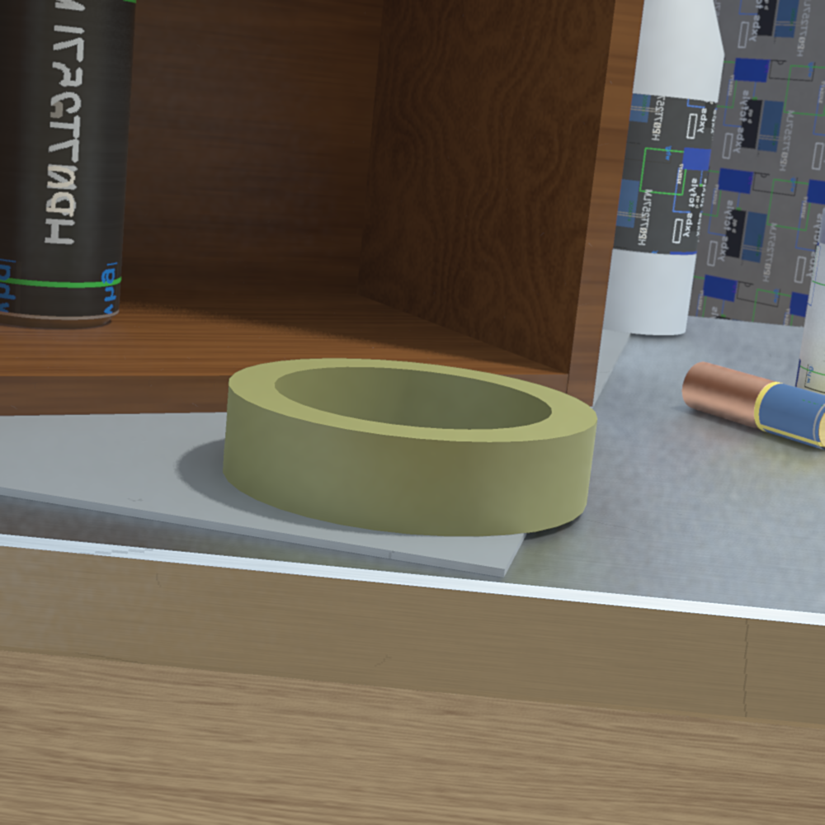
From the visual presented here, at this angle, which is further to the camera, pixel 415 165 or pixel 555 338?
pixel 415 165

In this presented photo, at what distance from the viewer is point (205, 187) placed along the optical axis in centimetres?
62.4

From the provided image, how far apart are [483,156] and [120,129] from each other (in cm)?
14.4

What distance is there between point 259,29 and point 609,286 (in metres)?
0.21

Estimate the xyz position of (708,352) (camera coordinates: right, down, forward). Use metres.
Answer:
(0.141, -0.029, 0.694)

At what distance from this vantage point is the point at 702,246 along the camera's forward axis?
462.2 cm

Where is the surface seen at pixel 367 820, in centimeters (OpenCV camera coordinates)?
(-5.2, 47.4, 168.9)

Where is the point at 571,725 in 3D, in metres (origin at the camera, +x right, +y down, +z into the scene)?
(0.219, 0.432, 2.006)

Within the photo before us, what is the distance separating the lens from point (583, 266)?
0.51 metres

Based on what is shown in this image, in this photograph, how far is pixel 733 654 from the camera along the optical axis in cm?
33.1

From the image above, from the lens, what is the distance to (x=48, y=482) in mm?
366

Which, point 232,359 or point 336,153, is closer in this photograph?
point 232,359

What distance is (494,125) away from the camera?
0.56 m

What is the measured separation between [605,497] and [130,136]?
0.957 feet

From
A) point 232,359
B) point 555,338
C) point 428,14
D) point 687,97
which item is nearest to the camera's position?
point 232,359

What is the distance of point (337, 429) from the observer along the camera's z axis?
0.35 m

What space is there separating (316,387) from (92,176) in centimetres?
13.4

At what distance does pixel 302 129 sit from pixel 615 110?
18.1 centimetres

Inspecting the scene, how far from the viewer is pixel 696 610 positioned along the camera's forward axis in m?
0.33

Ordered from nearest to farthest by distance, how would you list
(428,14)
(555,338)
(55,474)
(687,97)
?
(55,474) → (555,338) → (428,14) → (687,97)

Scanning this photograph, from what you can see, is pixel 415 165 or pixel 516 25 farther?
pixel 415 165

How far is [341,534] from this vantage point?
347 millimetres

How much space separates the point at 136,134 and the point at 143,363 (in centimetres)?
17.5
